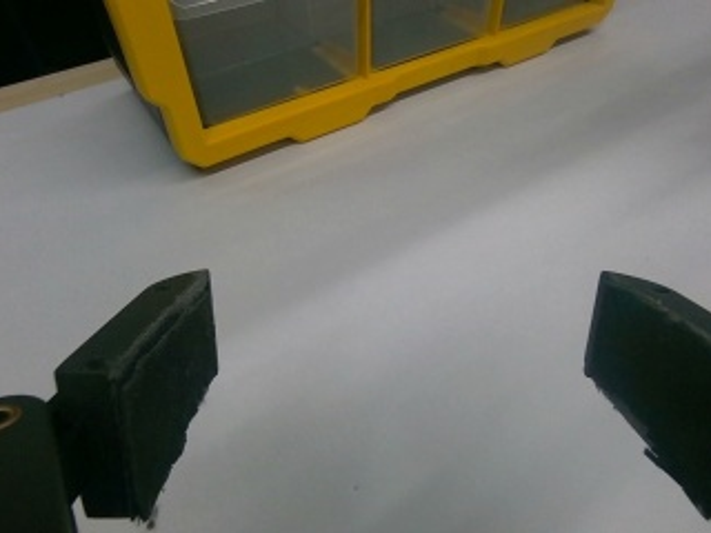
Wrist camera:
Which is closest to the camera between the spot at [287, 385] and the spot at [129, 240]? Tell me briefly.
Answer:
the spot at [287, 385]
Say the depth of the spot at [103, 65]. Answer in a sentence.
Answer:
The spot at [103, 65] sits about 408 mm away.
What depth does the camera see the spot at [25, 87] at? Tell me briefly.
Answer:
Approximately 390 mm.
